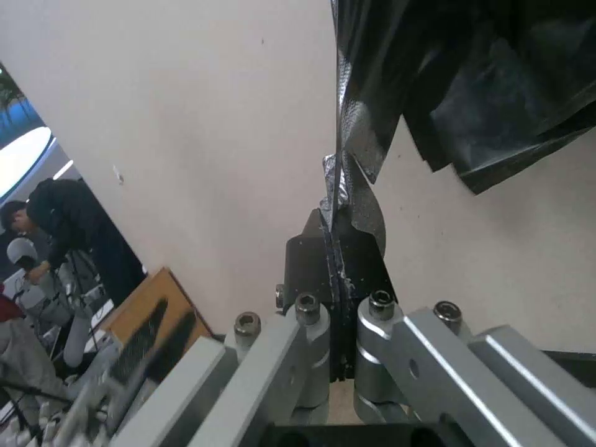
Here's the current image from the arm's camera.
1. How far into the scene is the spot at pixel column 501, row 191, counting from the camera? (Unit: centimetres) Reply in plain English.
42.8 cm from the camera.
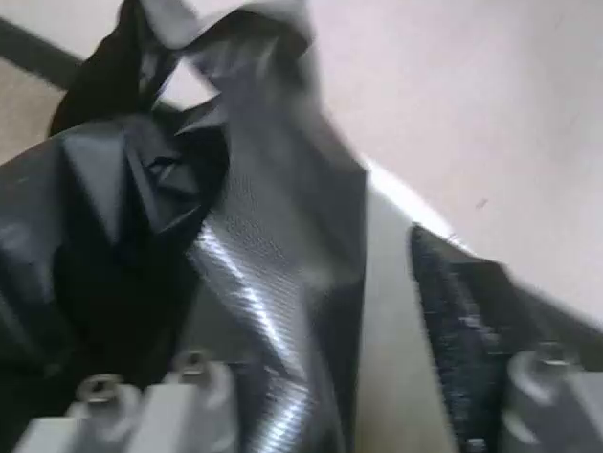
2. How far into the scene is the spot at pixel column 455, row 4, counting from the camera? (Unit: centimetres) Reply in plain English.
41.5 cm from the camera.
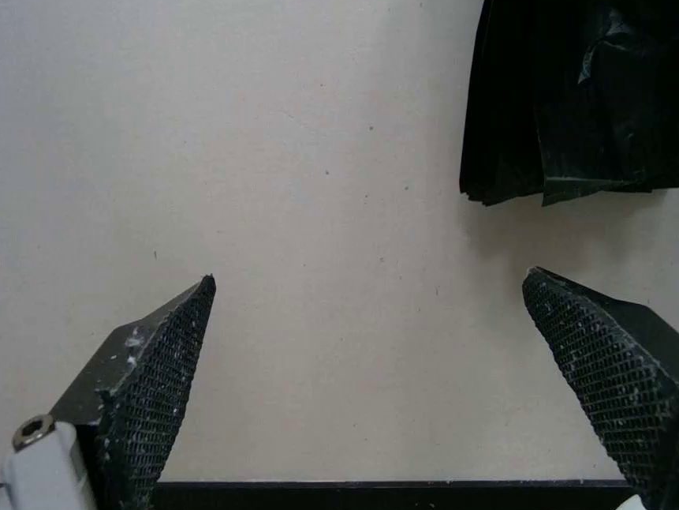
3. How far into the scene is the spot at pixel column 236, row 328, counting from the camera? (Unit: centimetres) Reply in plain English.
56.6 cm from the camera.
